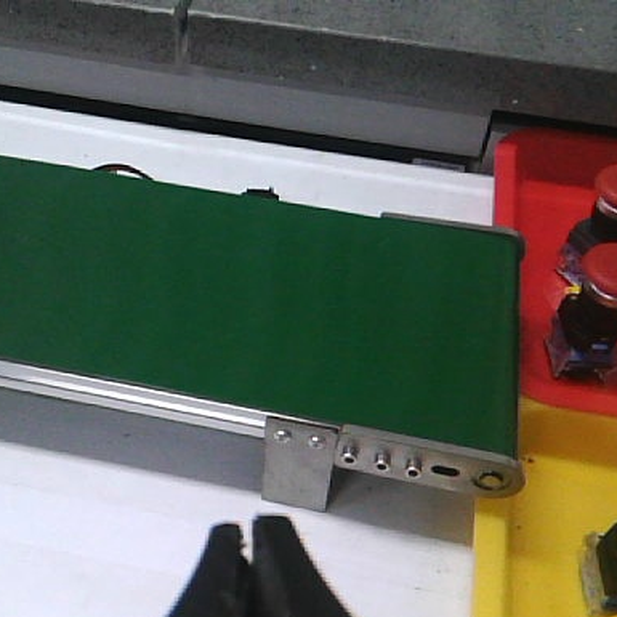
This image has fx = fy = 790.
Question: Along the approach axis only, how far from the fingertips to the green conveyor belt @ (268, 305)? A rough figure will do. Don't use digits.
Answer: two hundred eighty-three millimetres

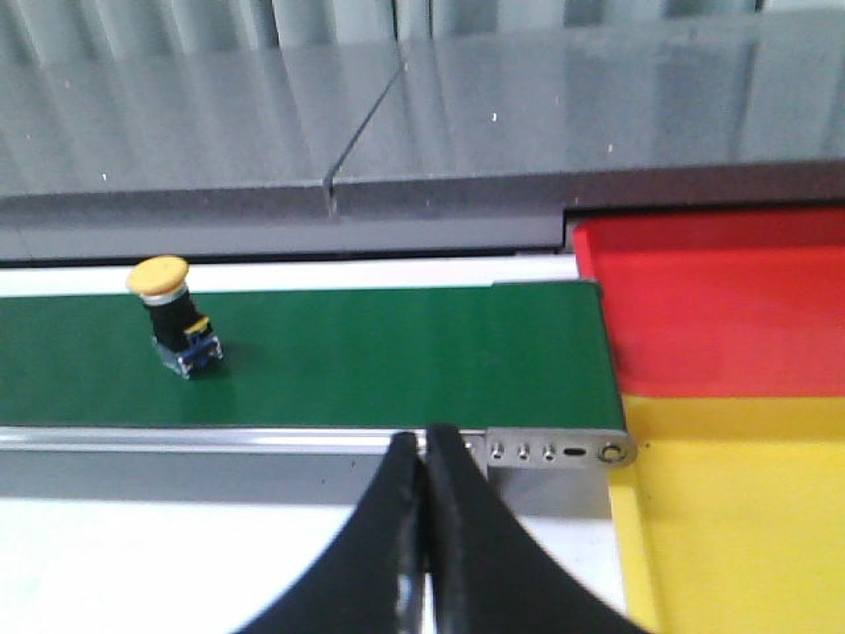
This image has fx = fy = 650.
Question: Along the approach axis only, how far from the fingertips to the yellow tray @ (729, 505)? A rough figure will do. Don't use digits.
Answer: two hundred twenty-two millimetres

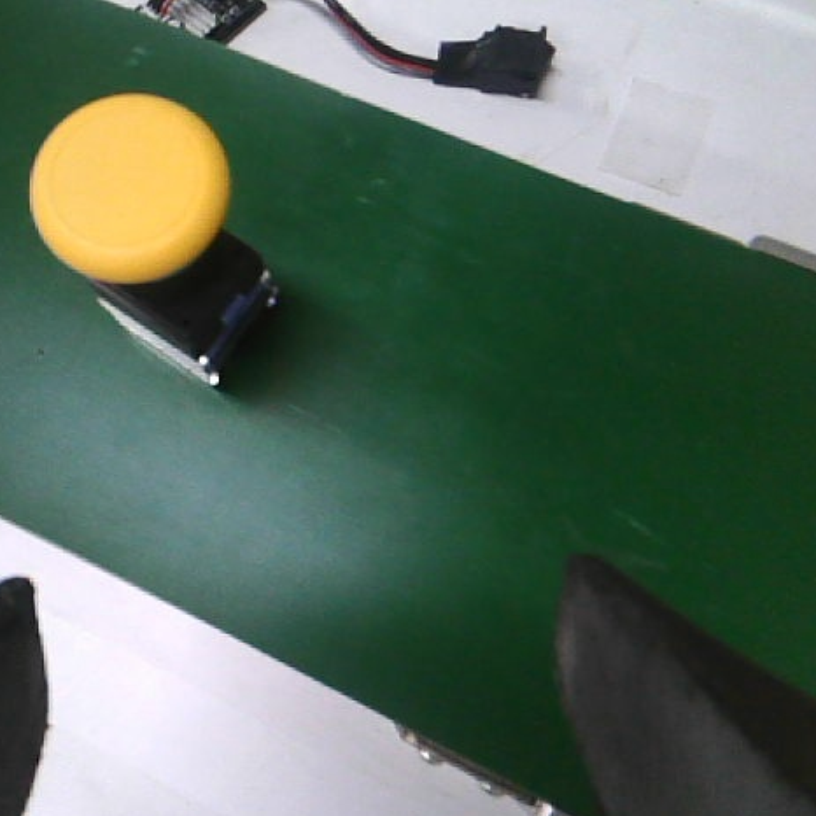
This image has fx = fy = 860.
Question: Along the approach axis only, how far from the fingertips to the yellow button? A rough figure will do. Don't use digits.
Answer: sixty-one millimetres

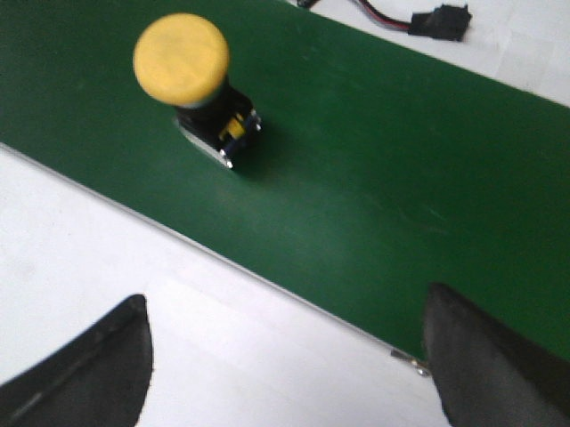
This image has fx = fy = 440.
Question: Along the approach axis only, how far from the fingertips to the green conveyor belt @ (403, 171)? A rough figure will do. Don't use digits.
Answer: one hundred twenty-three millimetres

